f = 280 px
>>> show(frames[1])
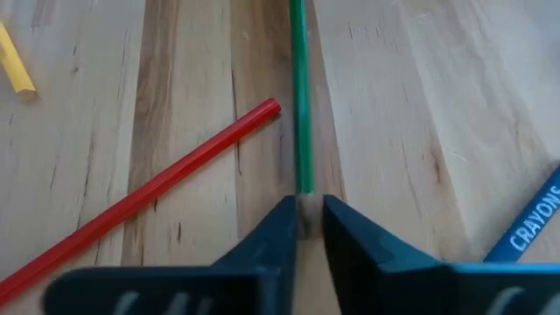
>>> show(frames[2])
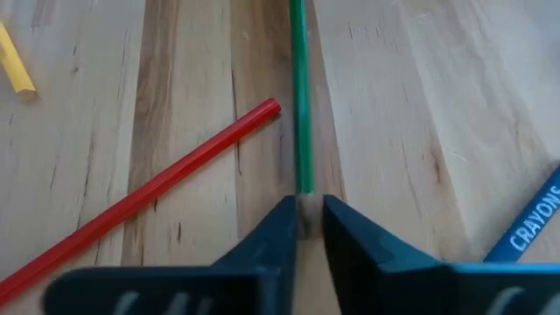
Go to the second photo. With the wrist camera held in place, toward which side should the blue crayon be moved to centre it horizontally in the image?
left
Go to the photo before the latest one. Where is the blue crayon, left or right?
right
